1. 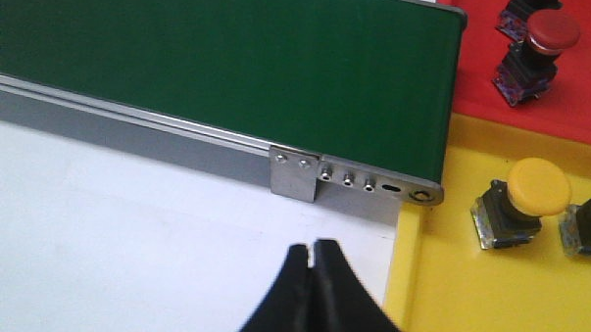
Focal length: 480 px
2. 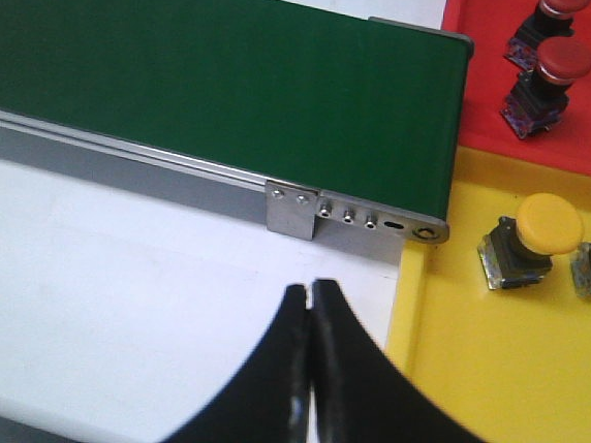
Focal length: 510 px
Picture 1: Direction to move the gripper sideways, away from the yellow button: left.
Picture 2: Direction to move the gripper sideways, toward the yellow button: right.
